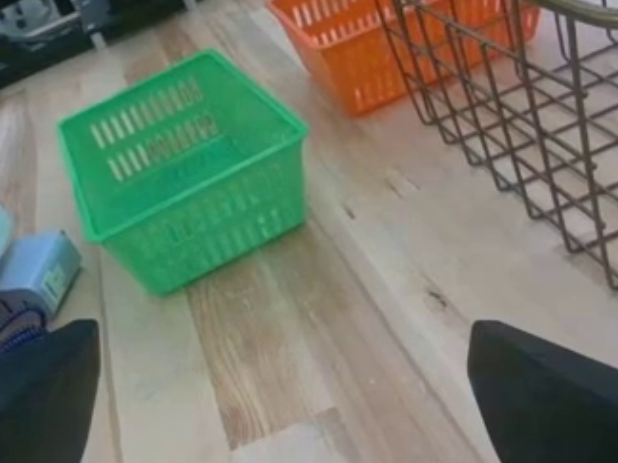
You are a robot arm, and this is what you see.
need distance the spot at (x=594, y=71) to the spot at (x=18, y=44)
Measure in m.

~0.560 metres.

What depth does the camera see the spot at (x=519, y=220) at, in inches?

~11.5 inches.

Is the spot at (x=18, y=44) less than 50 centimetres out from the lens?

No.

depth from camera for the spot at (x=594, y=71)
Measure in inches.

~14.3 inches.

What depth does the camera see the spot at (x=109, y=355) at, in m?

~0.290 metres.

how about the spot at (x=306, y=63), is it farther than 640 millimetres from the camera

No.

